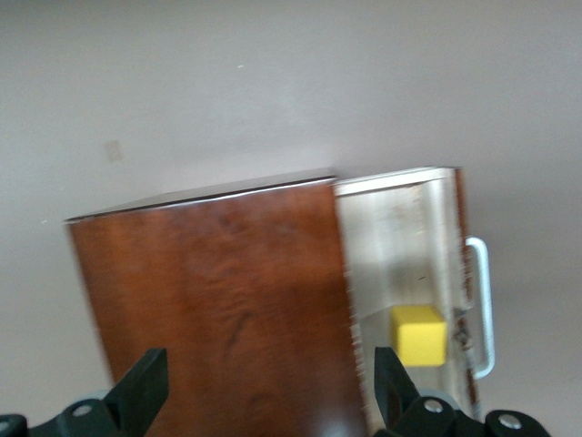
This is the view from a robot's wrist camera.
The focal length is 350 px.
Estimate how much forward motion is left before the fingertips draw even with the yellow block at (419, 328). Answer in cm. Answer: ~20.2 cm
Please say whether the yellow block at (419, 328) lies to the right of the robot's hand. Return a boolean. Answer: True
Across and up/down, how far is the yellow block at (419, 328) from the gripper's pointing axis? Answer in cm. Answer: Right by 14.3 cm, then down by 6.7 cm
